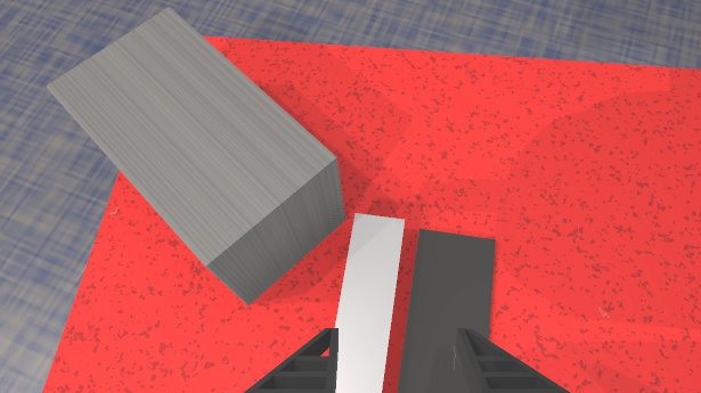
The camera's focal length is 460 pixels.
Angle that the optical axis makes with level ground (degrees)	63
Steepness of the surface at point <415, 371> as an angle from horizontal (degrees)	0
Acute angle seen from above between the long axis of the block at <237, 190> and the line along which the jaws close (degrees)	46
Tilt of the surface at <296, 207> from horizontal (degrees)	90
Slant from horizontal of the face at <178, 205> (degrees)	0
